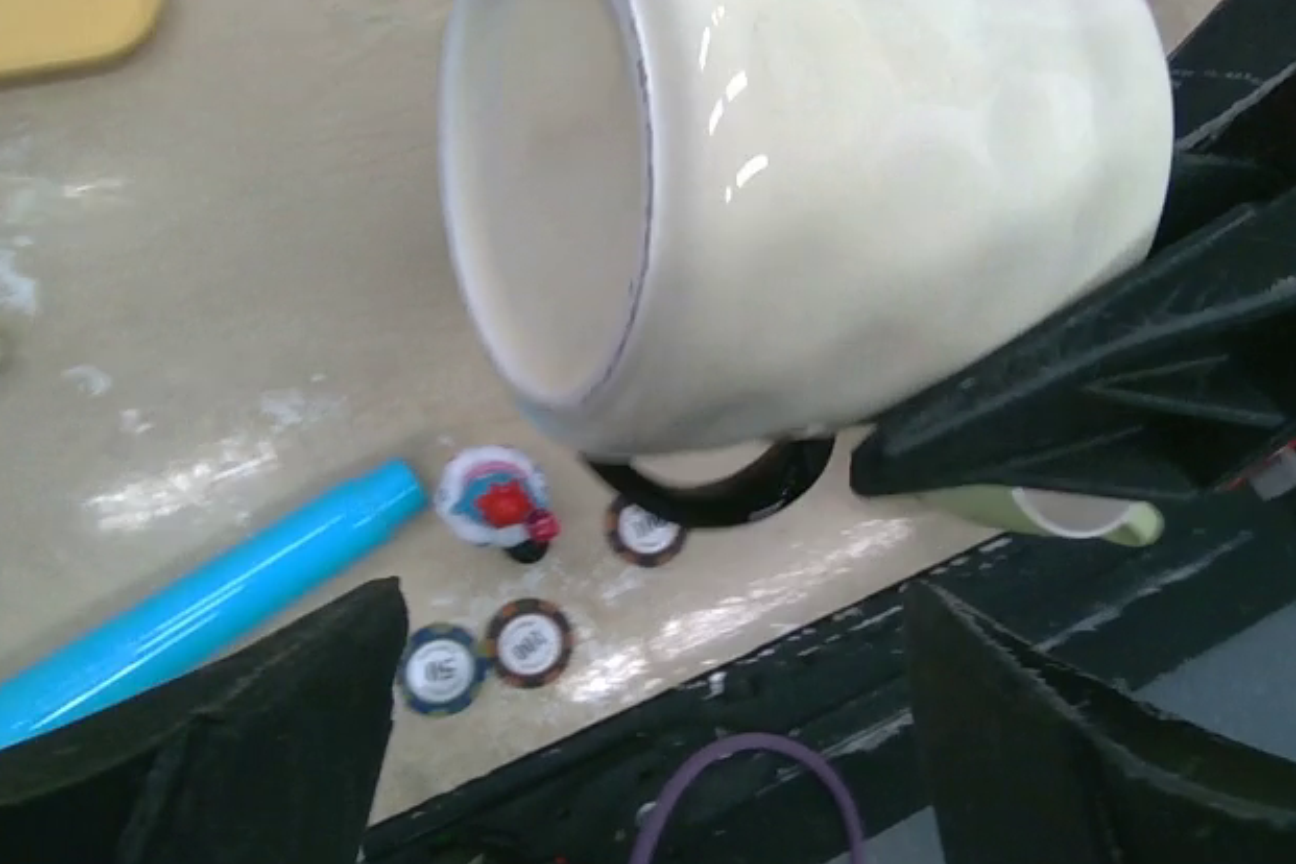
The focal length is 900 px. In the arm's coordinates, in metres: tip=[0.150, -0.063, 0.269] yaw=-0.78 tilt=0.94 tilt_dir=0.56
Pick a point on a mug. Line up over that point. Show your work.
Mug: pixel (806, 151)
Spot straight below the gripper: (511, 547)
Error right in the picture ≈ 0.003 m
Error up in the picture ≈ 0.055 m
Picture right, in the arm's axes = (cos(yaw), sin(yaw)) = (cos(-0.78), sin(-0.78)) = (0.711, -0.703)
Picture up, in the arm's axes = (-sin(yaw), cos(yaw)) = (0.703, 0.711)
Move = error right · picture right + error up · picture up = 0.003 · (0.711, -0.703) + 0.055 · (0.703, 0.711) = (0.041, 0.037) m
New position = tip + move = (0.150, -0.063) + (0.041, 0.037) = (0.191, -0.026) m
Distance to move = √(0.041² + 0.037²) = 0.055 m
Lined up before moving (within 0.02 m)? 0.055 ≥ 0.02, so no
